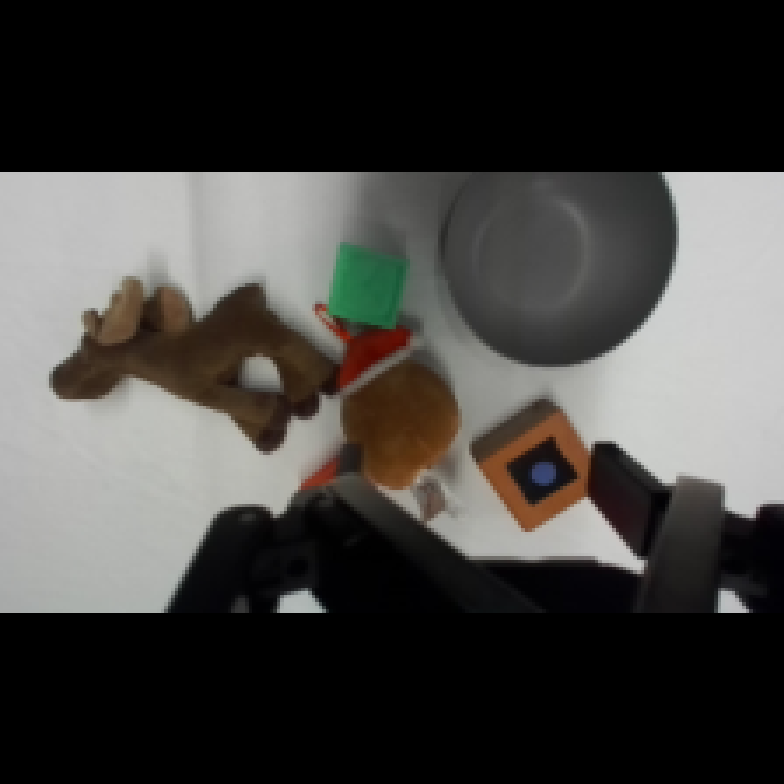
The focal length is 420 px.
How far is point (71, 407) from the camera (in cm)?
40.2
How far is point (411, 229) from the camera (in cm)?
37.3
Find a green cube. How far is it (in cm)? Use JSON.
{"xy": [369, 288], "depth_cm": 33.6}
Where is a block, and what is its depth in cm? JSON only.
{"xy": [537, 463], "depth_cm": 38.5}
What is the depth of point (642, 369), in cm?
40.8
